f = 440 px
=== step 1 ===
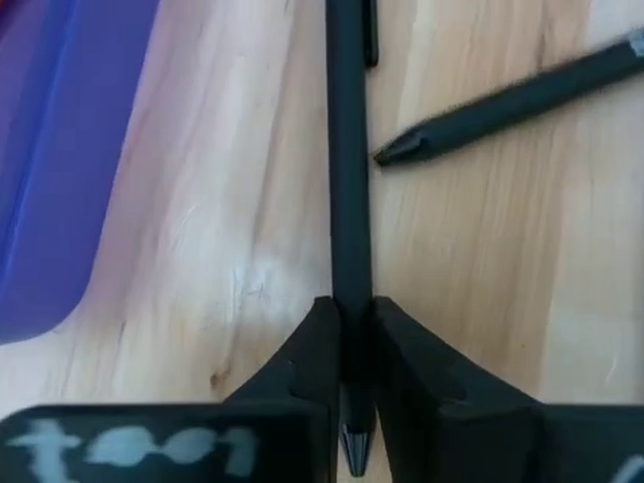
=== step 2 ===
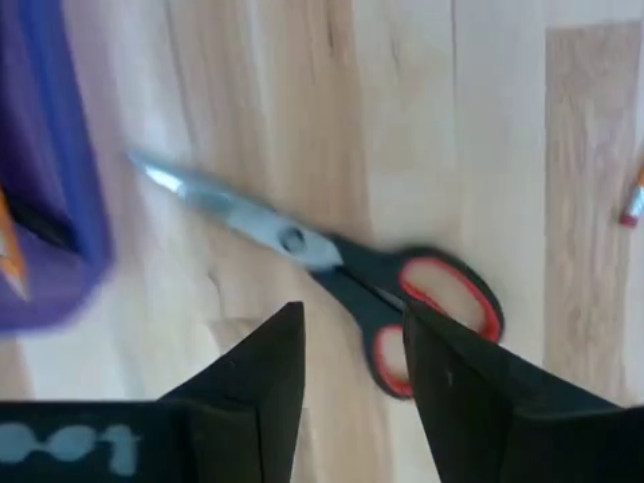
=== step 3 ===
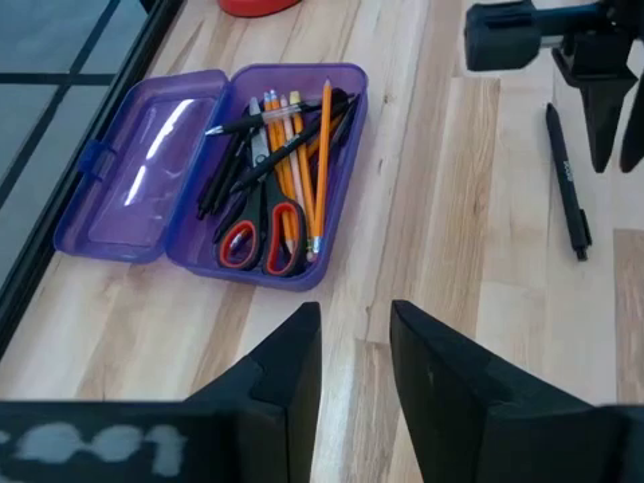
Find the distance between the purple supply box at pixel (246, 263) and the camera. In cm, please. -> 34.2cm
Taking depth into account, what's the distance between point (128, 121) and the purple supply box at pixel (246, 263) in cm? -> 26.0cm
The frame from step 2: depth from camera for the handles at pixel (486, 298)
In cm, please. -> 21.8cm
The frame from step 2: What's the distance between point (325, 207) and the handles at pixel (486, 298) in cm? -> 9.4cm
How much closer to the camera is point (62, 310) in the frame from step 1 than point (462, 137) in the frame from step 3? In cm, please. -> 27.5cm
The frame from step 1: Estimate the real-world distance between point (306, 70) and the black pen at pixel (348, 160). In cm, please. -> 2.6cm
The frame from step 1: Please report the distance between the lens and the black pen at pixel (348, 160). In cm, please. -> 9.6cm
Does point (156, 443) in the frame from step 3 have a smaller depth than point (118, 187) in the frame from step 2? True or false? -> true
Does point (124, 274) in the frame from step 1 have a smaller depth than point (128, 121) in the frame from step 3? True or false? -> true
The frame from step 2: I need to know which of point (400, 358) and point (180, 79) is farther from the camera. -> point (400, 358)
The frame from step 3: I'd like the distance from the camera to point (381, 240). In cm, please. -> 35.5cm
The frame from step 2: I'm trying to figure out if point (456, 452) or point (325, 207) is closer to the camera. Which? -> point (456, 452)
